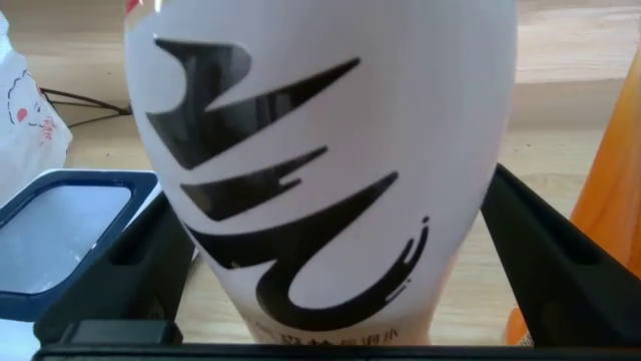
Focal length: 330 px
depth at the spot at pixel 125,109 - 0.488 m
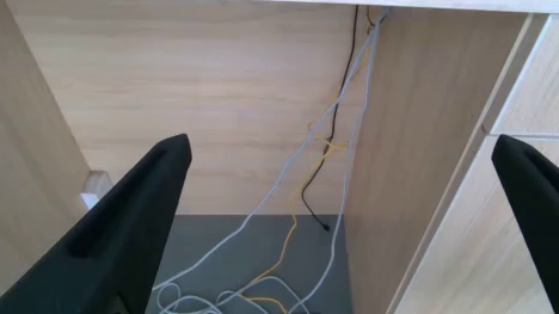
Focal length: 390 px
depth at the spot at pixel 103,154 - 1.123 m
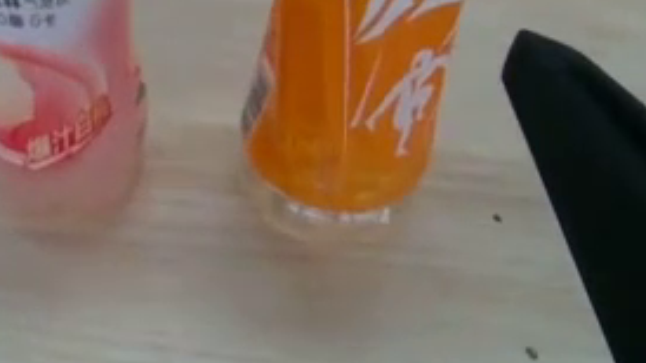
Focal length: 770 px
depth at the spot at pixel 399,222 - 0.300 m
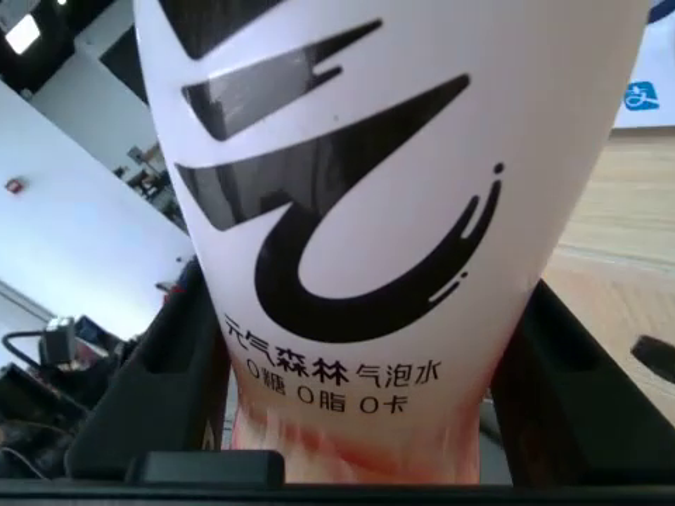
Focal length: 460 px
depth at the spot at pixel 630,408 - 0.073 m
